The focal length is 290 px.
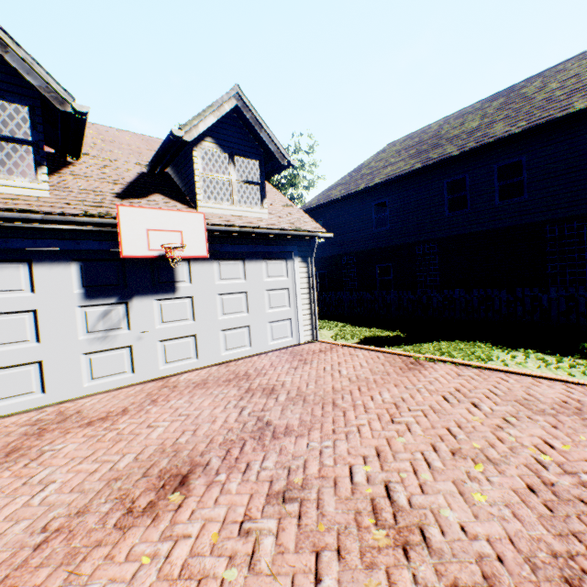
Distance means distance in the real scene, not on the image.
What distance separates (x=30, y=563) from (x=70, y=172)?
720cm

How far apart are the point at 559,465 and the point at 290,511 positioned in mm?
2839

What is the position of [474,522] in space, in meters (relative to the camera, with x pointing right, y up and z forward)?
(1.50, -1.90, 2.44)

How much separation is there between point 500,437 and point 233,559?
3.33 meters

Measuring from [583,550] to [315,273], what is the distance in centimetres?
1887

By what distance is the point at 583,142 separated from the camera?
32.8ft

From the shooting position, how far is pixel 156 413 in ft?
16.1

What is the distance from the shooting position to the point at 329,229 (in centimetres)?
1939

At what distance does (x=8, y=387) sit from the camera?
508 cm

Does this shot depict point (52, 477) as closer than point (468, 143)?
Yes

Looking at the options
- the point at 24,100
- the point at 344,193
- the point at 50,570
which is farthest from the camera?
the point at 344,193

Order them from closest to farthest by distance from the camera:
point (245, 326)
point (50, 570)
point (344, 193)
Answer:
1. point (50, 570)
2. point (245, 326)
3. point (344, 193)

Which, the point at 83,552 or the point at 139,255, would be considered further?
the point at 139,255

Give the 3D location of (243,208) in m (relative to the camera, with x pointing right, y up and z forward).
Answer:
(-1.40, 2.37, 8.20)

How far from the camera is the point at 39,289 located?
536 cm

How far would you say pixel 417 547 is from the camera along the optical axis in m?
2.25

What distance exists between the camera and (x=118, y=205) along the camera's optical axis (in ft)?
18.7

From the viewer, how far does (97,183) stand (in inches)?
264

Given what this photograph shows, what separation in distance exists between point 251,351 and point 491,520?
20.7 feet

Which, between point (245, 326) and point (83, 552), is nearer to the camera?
point (83, 552)

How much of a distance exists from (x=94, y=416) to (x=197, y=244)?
3.81 metres

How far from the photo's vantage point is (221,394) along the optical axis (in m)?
5.55

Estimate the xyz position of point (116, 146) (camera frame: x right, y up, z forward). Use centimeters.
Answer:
(-553, 459, 915)
